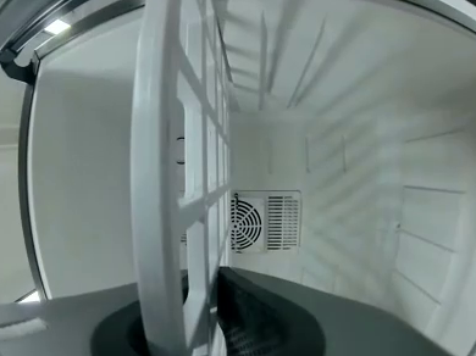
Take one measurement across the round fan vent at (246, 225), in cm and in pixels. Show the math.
Physical size ≈ 7.5 cm
Endpoints: (246, 201), (246, 248)
Apparent size = 248 − 201 = 47 px
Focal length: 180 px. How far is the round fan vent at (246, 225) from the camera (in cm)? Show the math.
Distance = focal length × physical size ÷ apparent size = 180 × 7.5 ÷ 47 = 28.7 cm
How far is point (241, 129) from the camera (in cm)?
27.6
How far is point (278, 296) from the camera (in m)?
0.071
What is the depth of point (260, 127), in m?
0.274
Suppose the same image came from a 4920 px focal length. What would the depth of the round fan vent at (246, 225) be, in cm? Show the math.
Distance = focal length × physical size ÷ apparent size = 4920 × 7.5 ÷ 47 = 785.1 cm
